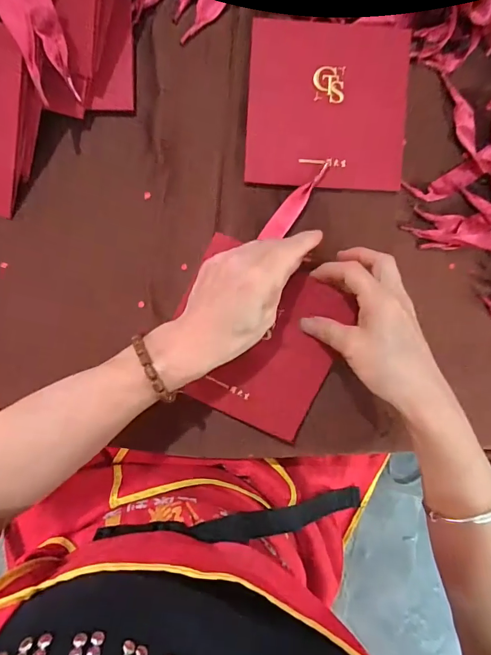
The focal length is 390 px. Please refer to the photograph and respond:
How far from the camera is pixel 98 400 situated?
26.6cm

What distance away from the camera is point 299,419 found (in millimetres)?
343

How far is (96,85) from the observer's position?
333 millimetres

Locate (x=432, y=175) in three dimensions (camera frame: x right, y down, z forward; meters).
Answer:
(0.175, -0.142, 0.368)

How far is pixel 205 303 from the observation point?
27.8cm

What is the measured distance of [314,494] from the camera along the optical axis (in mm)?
462

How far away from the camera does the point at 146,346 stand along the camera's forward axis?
0.285 m

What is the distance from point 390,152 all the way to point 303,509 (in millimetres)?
368

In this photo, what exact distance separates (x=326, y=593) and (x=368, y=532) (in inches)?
20.97

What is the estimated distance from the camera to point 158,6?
1.133ft

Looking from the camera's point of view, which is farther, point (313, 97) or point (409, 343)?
point (313, 97)

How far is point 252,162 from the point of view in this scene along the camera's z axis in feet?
1.133

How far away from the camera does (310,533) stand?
42.8cm

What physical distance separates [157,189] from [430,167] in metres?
0.253

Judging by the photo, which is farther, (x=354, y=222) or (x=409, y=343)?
(x=354, y=222)

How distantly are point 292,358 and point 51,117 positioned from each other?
28.9 centimetres

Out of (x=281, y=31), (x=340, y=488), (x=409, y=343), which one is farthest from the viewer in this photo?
(x=340, y=488)

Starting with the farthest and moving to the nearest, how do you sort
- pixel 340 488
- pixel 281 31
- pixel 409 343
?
pixel 340 488
pixel 281 31
pixel 409 343

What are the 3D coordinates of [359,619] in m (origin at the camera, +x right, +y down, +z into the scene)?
(0.251, 0.643, 0.866)

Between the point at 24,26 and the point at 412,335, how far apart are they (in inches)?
13.67

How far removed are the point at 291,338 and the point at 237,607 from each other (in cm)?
19.9

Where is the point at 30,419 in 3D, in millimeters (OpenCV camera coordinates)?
(-144, 62, 263)
